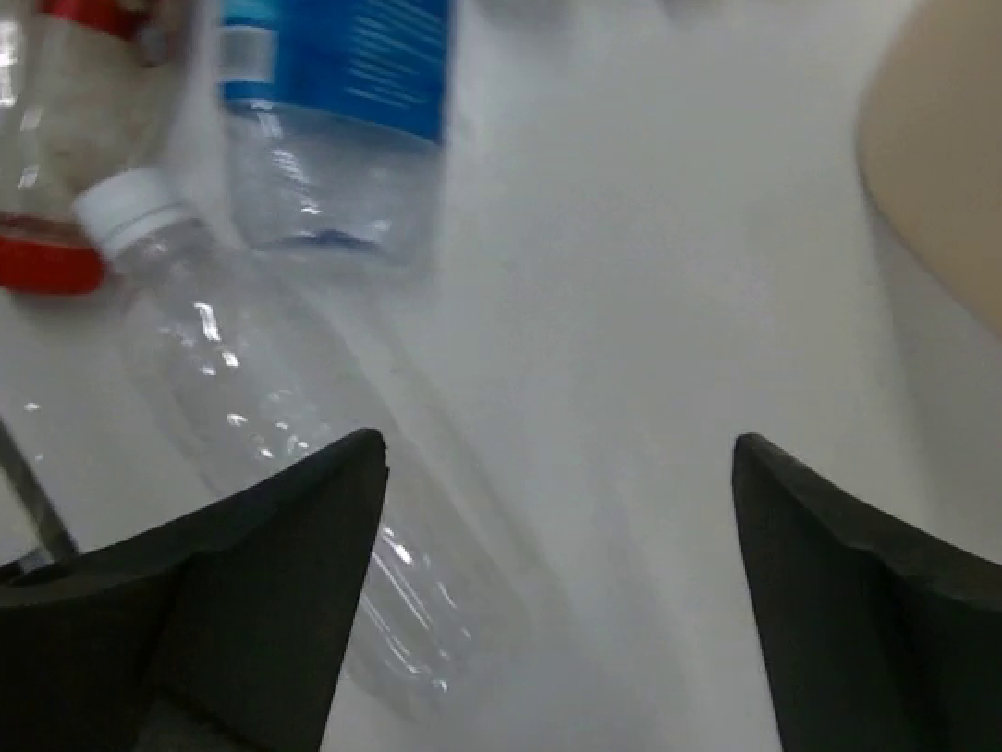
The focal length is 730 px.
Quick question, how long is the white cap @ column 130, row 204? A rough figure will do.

0.03 metres

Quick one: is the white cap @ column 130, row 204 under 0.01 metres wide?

no

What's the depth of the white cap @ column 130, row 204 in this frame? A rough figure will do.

0.24 metres

